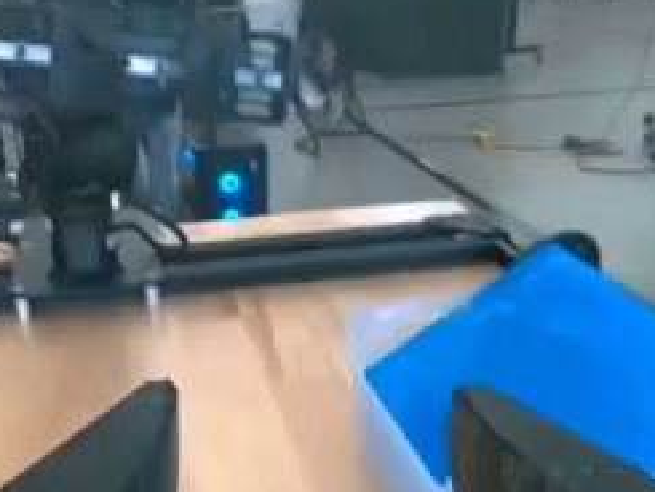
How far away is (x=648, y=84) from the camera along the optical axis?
510.0cm

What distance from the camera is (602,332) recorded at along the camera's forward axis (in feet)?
1.42

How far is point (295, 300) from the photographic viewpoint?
28.21 inches

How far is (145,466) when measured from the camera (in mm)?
79

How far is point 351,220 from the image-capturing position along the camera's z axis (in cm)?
87.8

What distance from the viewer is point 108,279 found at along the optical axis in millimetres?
717

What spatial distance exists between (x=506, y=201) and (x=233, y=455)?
3.60 meters

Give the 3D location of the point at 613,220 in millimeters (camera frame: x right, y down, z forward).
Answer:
(1175, -101, 3741)

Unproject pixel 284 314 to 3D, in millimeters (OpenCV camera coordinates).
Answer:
(-36, 55, 693)

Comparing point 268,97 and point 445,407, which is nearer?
point 445,407

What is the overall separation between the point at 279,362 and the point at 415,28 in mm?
4400

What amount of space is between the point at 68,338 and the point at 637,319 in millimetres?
413

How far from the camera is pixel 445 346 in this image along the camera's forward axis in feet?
1.57

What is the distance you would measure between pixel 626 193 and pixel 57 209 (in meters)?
3.71

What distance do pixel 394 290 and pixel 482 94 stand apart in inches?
186.69

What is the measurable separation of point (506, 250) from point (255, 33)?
35.4 cm

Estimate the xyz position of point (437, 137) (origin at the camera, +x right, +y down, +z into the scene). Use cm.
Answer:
(58.3, -58.9, 486.3)

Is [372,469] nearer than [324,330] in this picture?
Yes

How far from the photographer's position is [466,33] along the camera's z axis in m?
4.83

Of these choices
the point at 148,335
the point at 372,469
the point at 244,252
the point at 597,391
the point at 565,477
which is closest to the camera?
the point at 565,477

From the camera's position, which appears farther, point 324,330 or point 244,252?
point 244,252

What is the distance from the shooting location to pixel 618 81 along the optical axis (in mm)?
5124

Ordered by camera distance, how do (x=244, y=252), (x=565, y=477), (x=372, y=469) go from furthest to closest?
1. (x=244, y=252)
2. (x=372, y=469)
3. (x=565, y=477)
